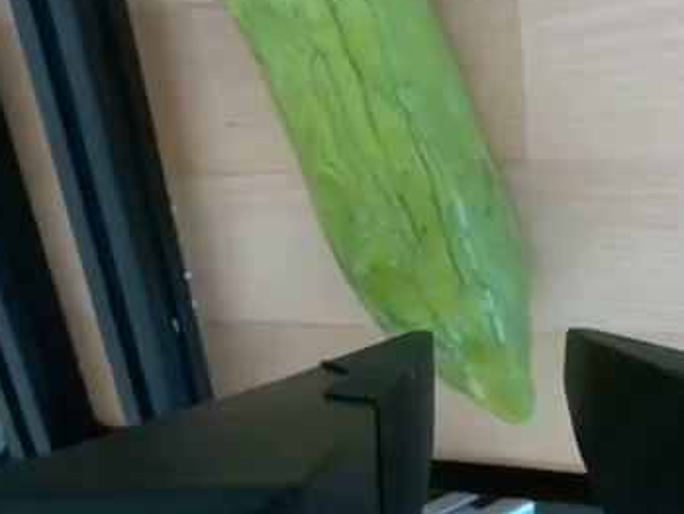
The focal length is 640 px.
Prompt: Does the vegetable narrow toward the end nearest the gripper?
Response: Yes, it narrows.

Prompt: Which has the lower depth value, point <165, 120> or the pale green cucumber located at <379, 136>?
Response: The pale green cucumber located at <379, 136>.

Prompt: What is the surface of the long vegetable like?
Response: It is bumpy, with wavy ridges and grooves running along its length.

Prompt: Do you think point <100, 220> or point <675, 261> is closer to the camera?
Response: Point <675, 261>.

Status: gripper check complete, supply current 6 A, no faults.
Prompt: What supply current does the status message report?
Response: 6 A

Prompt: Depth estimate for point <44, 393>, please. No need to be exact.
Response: 233 millimetres.

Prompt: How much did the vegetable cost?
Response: The photo can't tell me that.

